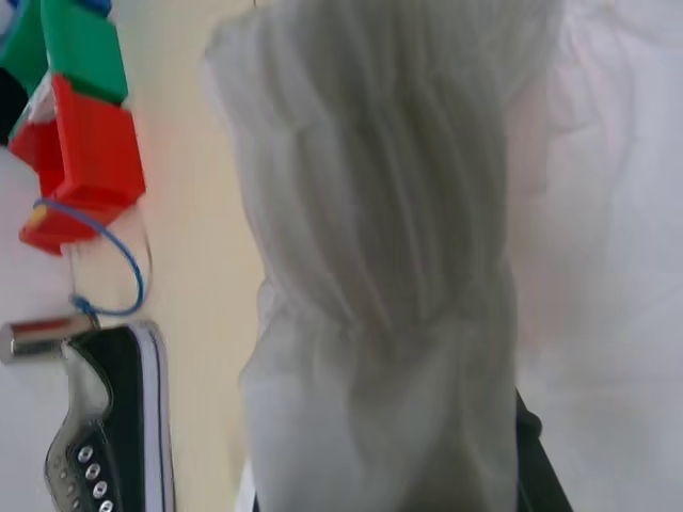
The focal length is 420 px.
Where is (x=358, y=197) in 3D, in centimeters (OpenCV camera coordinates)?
(0.4, -1.3, 8.9)

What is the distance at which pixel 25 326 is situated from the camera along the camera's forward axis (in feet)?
1.467

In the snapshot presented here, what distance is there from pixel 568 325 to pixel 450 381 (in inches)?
6.36

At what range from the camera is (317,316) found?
0.254ft

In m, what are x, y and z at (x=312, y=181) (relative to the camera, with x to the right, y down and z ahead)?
(-0.006, -0.017, 0.091)

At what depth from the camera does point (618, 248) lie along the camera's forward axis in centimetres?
18.8

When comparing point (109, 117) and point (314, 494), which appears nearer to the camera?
point (314, 494)

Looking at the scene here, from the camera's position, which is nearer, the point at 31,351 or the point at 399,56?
the point at 399,56

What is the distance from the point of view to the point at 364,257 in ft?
0.271

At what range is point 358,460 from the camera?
0.200 ft

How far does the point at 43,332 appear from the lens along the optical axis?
456 millimetres

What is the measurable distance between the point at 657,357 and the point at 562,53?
0.147 m

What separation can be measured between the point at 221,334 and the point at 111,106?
27.6 centimetres

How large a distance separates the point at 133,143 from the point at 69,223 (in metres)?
0.105

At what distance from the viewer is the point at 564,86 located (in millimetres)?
202

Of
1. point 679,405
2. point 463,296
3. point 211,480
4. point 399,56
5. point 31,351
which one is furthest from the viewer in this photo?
point 31,351

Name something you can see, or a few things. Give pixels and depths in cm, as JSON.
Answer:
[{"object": "bunched cloth", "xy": [383, 267], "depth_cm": 8.2}]

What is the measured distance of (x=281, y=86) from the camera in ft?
0.328
